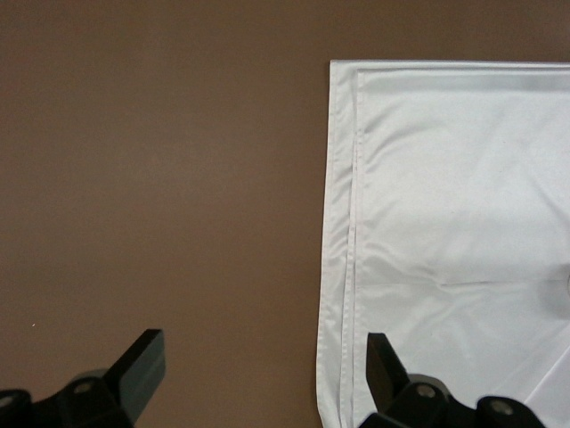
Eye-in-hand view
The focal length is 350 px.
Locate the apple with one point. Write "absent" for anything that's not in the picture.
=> absent
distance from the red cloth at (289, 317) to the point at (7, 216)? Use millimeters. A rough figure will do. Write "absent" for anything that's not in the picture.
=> absent
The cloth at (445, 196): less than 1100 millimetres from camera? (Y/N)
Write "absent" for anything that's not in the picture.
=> Y
